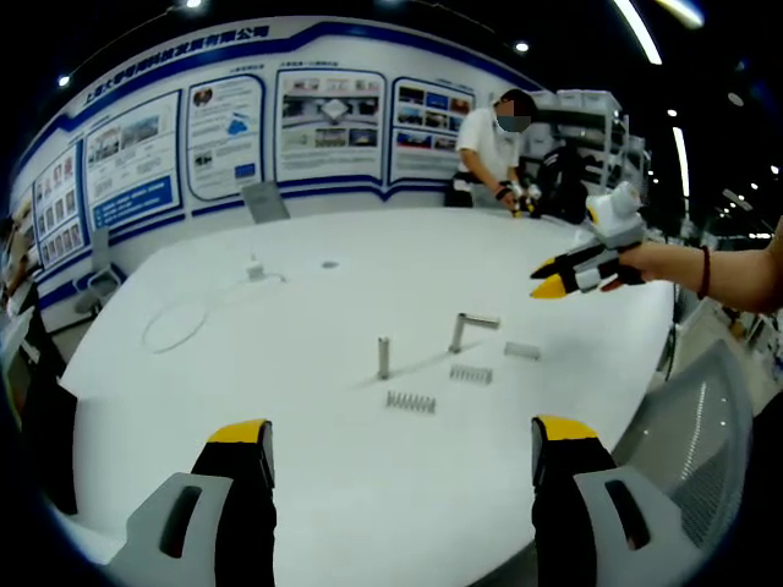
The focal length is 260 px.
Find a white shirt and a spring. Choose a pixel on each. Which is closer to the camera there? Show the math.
White shirt: pixel (496, 146), depth ≈ 130.6 cm
Spring: pixel (411, 402), depth ≈ 26.8 cm
Depths: 26.8 < 130.6
Answer: spring
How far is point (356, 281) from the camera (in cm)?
51.2
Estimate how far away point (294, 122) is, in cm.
160.2
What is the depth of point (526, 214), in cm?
140.3
